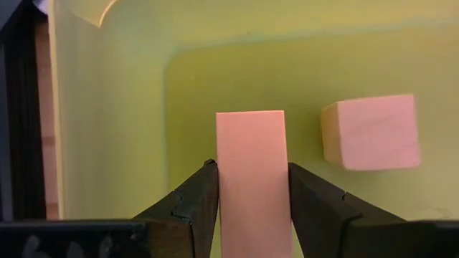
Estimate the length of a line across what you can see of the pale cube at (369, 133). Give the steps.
Real span ≈ 3.0 cm
Edges: (366, 98), (373, 170)
Apparent span = sqrt((373 - 366)^2 + (170 - 98)^2) = 72 px
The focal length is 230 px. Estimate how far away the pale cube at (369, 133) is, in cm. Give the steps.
Depth = focal length * real span / apparent span = 230 * 3.0 / 72 = 9.6 cm
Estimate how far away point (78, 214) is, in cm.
10.6
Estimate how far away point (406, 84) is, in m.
0.122
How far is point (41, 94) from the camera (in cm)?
15.2
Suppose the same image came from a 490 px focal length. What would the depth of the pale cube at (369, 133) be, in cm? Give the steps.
Depth = focal length * real span / apparent span = 490 * 3.0 / 72 = 20.4 cm
